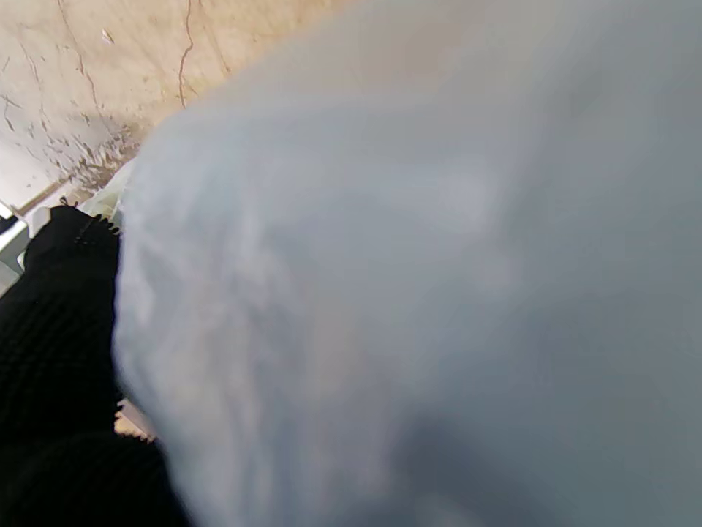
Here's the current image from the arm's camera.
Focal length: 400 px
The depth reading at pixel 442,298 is seven centimetres.
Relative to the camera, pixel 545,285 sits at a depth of six centimetres.
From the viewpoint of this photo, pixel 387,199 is eight centimetres away.
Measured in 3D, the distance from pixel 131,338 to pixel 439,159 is six centimetres.
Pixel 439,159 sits seven centimetres from the camera.
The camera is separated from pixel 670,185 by six centimetres.
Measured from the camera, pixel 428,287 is seven centimetres away.
